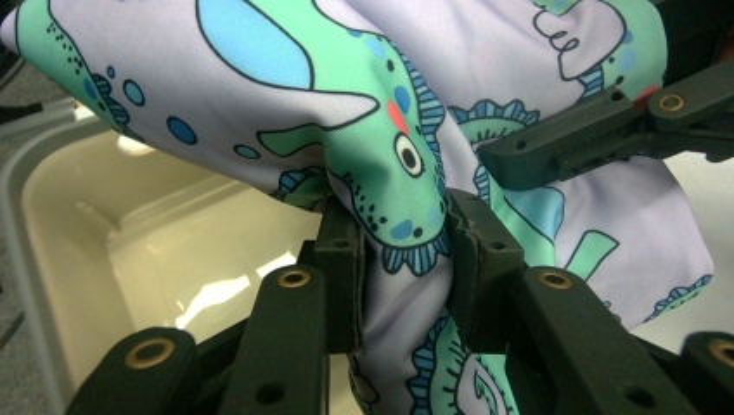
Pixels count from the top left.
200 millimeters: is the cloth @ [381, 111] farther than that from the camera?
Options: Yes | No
No
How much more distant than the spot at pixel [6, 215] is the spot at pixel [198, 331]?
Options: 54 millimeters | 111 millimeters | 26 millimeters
54 millimeters
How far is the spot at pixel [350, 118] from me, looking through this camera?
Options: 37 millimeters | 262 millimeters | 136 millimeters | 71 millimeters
71 millimeters
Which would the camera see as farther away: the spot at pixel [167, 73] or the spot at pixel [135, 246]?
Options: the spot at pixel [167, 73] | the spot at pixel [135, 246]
the spot at pixel [135, 246]
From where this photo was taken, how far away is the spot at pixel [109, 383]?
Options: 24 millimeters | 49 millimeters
49 millimeters
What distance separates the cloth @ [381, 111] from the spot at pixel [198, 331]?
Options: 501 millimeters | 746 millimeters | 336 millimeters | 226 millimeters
226 millimeters
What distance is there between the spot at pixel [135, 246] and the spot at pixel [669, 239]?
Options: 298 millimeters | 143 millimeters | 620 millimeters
298 millimeters
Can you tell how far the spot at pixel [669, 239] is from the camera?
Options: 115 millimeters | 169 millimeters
115 millimeters
